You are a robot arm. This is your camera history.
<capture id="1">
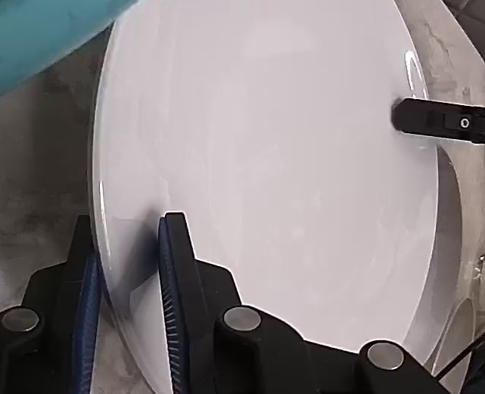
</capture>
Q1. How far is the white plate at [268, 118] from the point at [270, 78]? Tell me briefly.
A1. Straight line: 1.5 cm.

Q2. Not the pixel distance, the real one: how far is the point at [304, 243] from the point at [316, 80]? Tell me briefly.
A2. ~6.9 cm

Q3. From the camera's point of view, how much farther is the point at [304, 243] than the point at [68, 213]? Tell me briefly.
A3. Around 4.6 cm, I think.

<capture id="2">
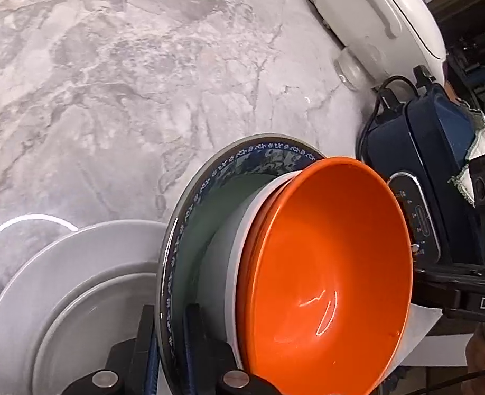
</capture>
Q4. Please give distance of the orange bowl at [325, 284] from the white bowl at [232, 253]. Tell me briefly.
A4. approx 8.2 cm

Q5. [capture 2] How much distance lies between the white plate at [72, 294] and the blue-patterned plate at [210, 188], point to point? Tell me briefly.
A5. Best guess: 11.8 cm.

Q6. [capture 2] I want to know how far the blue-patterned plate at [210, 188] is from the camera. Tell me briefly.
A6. Maybe 12.8 cm.

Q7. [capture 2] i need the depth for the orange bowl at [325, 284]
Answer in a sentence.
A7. The camera is 16.7 cm from the orange bowl at [325, 284].

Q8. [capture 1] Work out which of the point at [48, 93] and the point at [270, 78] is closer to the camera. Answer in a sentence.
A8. The point at [48, 93] is closest.

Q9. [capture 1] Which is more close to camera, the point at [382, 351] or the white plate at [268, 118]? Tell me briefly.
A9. The point at [382, 351], it seems.

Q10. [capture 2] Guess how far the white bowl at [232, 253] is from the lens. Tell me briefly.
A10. Roughly 10.6 cm from the viewpoint.

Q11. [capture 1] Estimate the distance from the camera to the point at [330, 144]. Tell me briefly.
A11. 20.7 cm or so.

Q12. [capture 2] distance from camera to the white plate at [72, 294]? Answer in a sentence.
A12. It's 17.4 cm away.

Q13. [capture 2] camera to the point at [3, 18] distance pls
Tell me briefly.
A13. 21.0 cm.

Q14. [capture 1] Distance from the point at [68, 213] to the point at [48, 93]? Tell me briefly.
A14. roughly 4.1 cm

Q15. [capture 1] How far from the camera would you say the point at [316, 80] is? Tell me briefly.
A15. Close to 19.8 cm.

